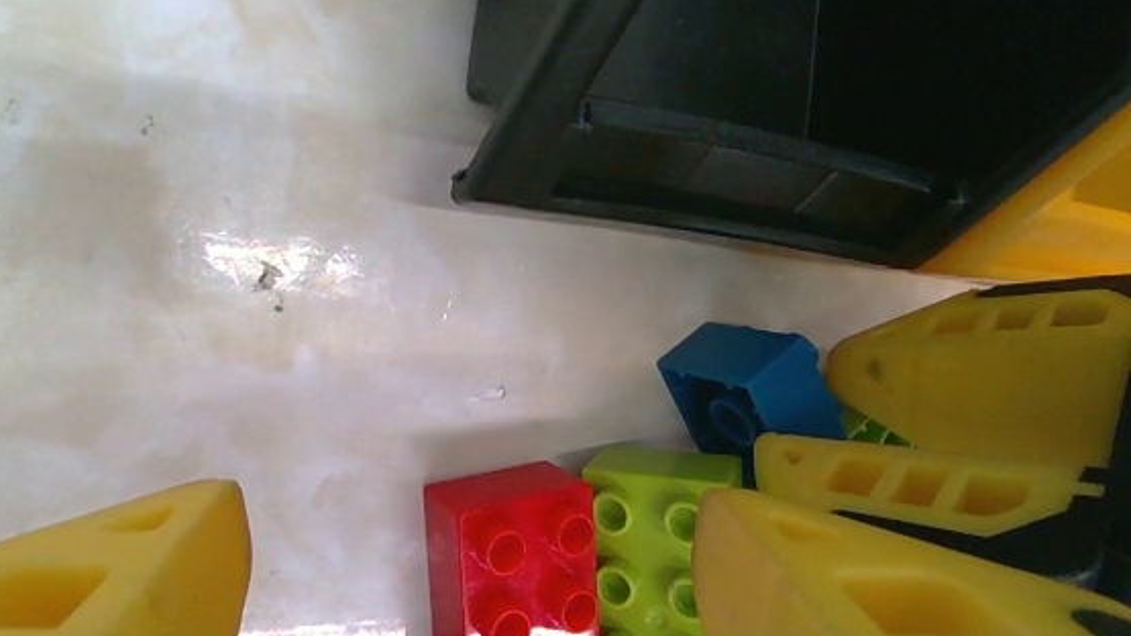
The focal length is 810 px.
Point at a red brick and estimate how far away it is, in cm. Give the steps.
Location: (510, 594)
Edges: (431, 597), (596, 587)
Span in pixels = √((596 - 431)² + (597 - 587)²) = 165 px
True span ≈ 3.5 cm
Depth = focal length × true span / span in pixels = 810 × 3.5 / 165 = 17.2 cm
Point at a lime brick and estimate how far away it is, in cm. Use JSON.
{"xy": [653, 584], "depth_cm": 17.1}
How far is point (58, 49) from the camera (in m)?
0.145
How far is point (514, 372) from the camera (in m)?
0.184
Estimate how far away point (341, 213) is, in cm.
16.7
